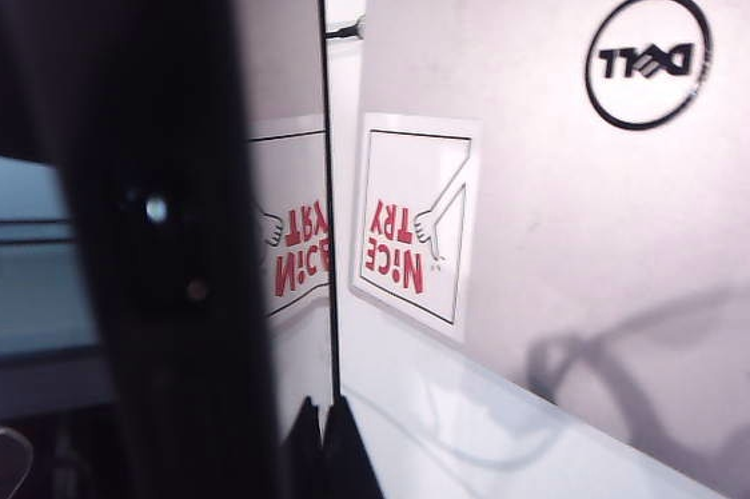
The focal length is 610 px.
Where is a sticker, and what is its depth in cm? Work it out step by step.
Location: (418, 160)
Endpoints: (408, 314), (423, 117)
Size in the image = sqrt((423 - 408)**2 + (314 - 117)**2) = 198 px
Actual size ~ 9.0 cm
Depth = focal length * actual size / size in the image = 610 * 9.0 / 198 = 27.7 cm
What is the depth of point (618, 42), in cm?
18.3
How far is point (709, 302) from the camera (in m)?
0.16
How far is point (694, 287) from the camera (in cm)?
16.3
